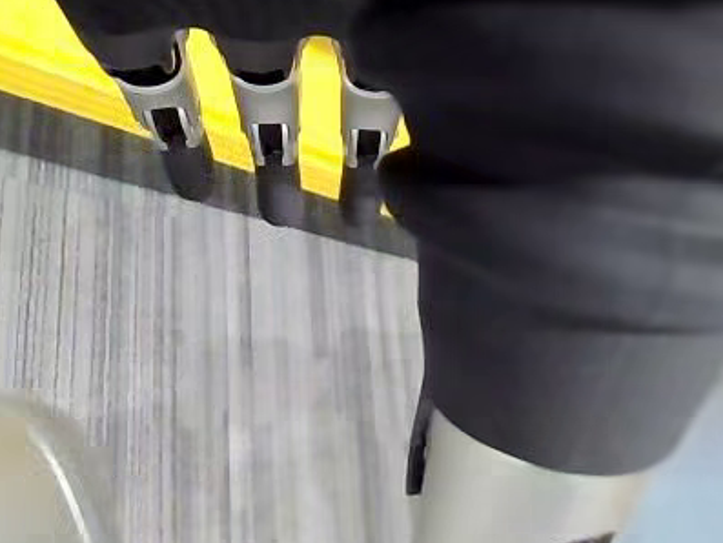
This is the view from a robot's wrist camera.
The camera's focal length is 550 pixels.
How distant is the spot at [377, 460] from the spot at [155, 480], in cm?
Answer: Roughly 30.1 cm in a straight line.
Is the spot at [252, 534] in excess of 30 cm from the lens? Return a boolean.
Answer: true
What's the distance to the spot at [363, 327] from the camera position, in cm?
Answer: I'd estimate 80.5 cm.
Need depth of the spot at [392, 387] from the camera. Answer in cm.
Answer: 80.6 cm.
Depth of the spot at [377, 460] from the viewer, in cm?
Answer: Depth: 75.8 cm.
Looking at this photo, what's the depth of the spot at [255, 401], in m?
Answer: 0.669 m from the camera.
